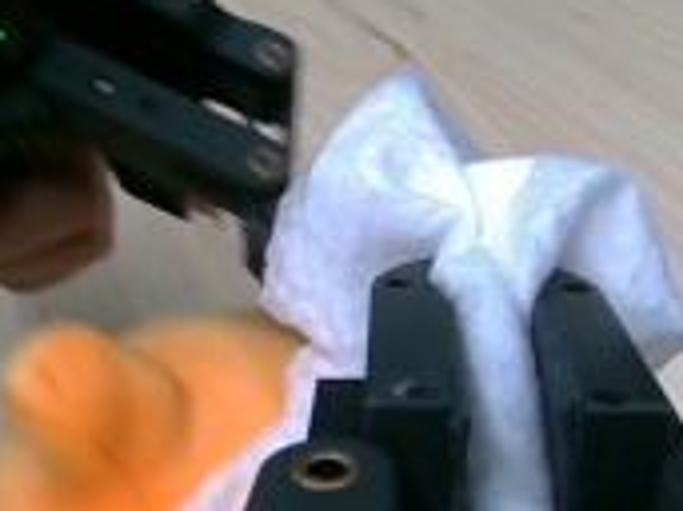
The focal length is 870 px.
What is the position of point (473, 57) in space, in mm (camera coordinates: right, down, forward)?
(60, -89, 389)

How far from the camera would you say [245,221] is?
15.6cm

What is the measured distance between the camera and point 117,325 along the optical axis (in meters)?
0.302

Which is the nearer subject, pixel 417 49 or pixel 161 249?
pixel 161 249

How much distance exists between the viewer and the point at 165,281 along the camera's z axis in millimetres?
314

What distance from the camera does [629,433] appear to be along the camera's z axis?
0.073 metres

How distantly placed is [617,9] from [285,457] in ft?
1.237

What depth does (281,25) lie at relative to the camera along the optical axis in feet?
1.460

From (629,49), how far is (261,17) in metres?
0.190

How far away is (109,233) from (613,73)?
0.233 meters

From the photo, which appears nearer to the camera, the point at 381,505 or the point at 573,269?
the point at 381,505

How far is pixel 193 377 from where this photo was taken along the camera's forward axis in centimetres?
12.4

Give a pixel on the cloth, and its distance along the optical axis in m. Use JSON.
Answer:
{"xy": [445, 197], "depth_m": 0.099}

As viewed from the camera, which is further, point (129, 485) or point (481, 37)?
point (481, 37)

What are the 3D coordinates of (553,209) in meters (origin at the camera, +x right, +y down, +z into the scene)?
(0.025, -0.005, 0.101)

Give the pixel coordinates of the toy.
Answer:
(85,429)

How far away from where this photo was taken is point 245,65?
16.1cm

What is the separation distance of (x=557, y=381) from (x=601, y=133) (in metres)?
0.268

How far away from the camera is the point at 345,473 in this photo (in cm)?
6.9
